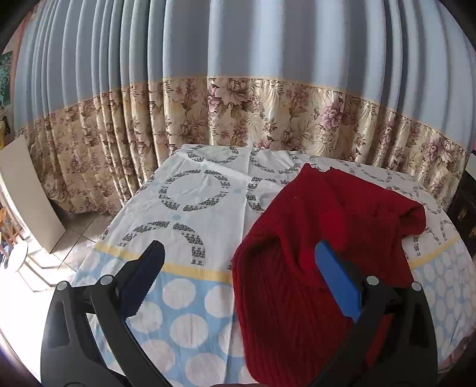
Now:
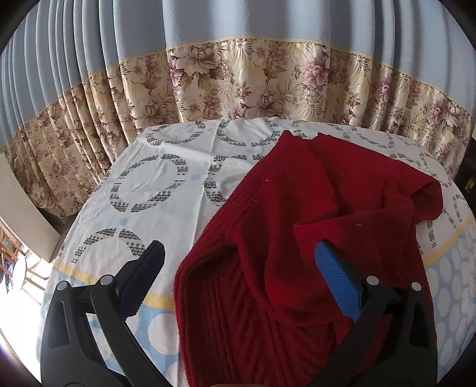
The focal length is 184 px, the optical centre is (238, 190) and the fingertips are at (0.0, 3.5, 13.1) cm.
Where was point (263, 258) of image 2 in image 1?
[296, 246]
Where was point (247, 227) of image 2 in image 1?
[285, 226]
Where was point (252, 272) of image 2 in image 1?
[290, 254]
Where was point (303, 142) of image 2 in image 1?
[319, 173]
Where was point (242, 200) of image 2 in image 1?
[279, 208]
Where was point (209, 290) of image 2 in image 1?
[259, 267]
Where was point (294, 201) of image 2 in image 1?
[314, 212]
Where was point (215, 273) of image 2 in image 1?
[262, 256]
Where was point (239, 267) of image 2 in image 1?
[280, 253]
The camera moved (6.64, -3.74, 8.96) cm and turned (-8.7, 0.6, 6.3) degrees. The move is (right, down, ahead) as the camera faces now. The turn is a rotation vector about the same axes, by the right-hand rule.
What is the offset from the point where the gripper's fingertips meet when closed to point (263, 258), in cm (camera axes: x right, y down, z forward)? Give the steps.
Match in image 1: (296, 246)
Lens distortion: small
With the camera's turn undone = (296, 246) rotated by (8.7, -0.6, -6.3) degrees = (296, 210)
Shift in y = 210 − 258 = -48 px
Pixels from centre = 210 − 190 = 20 px
Depth = (focal length × move down − pixels from centre × move ahead) / shift = (184 × (-3.74) − 20 × 8.96) / (-48) = (-688.16 − 179.2) / (-48) = -867.36 / (-48) = 18.1 cm
Right of the camera ≈ 2.6 cm
Down from the camera ≈ 7.0 cm
From the fingertips = (right, down, depth) − fingertips = (2.6, 7.0, 18.1) − (0.0, 3.5, 13.1) = (2.6, 3.5, 5.0) cm
Between the fingers? no
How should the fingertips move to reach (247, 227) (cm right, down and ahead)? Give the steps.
Match in image 1: (285, 226)
Lens distortion: too large to triangulate
Estimated depth ≈ 20.8 cm
Right of the camera = (x − centre x) × depth / focal length = (247 − 238) × 20.8 / 184 = 1.0 cm
Down from the camera = (y − centre y) × depth / focal length = (227 − 190) × 20.8 / 184 = 4.2 cm
From the fingertips = (right, down, depth) − fingertips = (1.0, 4.2, 20.8) − (0.0, 3.5, 13.1) = (1.0, 0.7, 7.7) cm
Between the fingers? no
